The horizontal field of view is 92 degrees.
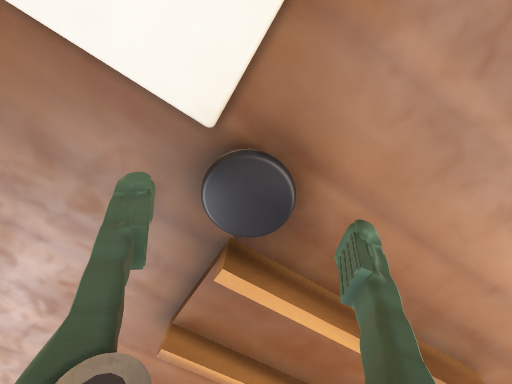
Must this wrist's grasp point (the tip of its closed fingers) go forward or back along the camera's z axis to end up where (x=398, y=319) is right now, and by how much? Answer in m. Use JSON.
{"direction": "back", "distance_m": 0.052}

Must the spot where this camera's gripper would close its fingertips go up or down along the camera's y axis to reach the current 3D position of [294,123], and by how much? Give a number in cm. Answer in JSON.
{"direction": "up", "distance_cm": 5.7}

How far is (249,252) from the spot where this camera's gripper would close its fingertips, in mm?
63

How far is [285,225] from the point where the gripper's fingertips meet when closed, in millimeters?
56

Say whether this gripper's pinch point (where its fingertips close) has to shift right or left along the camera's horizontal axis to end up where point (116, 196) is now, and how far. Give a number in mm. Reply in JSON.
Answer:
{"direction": "left", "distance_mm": 57}

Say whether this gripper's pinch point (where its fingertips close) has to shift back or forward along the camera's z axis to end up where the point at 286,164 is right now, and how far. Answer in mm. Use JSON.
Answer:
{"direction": "forward", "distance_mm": 30}

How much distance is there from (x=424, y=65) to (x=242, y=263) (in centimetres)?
16.2

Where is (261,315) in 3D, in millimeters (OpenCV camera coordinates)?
(5, 103, 208)

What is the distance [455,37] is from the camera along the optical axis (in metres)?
0.132

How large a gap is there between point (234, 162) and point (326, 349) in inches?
7.57

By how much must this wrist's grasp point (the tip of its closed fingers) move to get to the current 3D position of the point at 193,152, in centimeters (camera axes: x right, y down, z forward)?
(-3.9, -4.1, 2.9)

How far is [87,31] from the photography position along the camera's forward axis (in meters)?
0.131

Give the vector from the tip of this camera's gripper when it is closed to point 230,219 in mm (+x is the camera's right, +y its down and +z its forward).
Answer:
(-14, 3, 24)

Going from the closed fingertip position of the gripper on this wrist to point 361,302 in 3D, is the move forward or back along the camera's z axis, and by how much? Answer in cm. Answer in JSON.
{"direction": "back", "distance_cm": 3.5}

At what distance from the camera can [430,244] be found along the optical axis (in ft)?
0.612

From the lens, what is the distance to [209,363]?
0.207 meters

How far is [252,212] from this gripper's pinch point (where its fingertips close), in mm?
21

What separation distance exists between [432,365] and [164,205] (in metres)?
0.255

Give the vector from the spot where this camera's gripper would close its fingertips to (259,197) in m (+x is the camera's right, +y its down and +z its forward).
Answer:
(0.004, -0.011, 0.017)

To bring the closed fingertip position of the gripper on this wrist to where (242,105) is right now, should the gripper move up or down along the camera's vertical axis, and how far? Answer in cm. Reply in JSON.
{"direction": "up", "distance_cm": 6.7}
